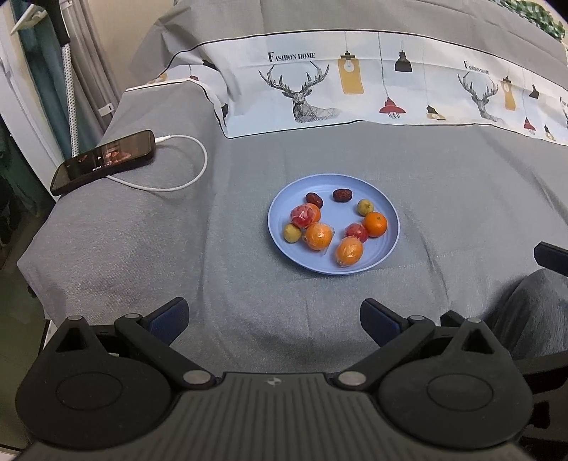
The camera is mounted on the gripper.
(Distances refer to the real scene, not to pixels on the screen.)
Straight-line distance, pixel x=348, y=351 to pixel x=165, y=362: 27.5 centimeters.
As for pixel x=294, y=14 and pixel x=275, y=268, the farther away is pixel x=294, y=14.
As the crow flies, pixel x=218, y=322 to pixel x=275, y=268 is 10.8 centimeters.
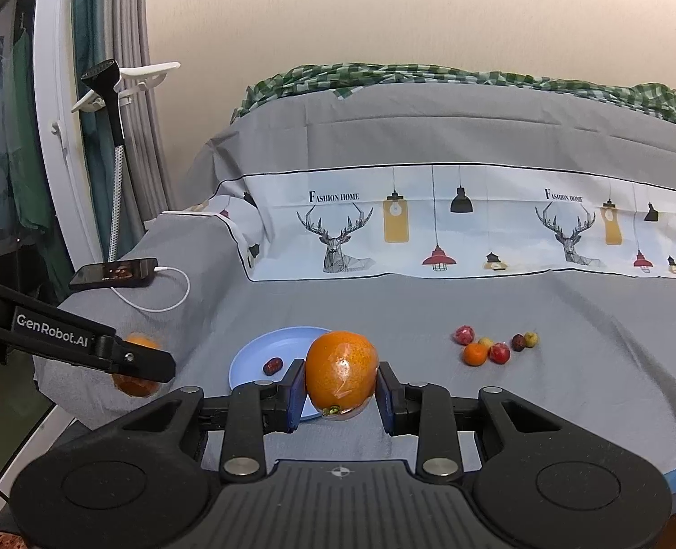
Straight-line distance, pixel x=138, y=139 to pixel x=224, y=313: 71.5 centimeters.
As for pixel x=405, y=162 and pixel x=224, y=313, the farther away is pixel x=405, y=162.
As the crow flies, pixel x=405, y=162 to pixel x=513, y=82 is 44.8 centimeters.
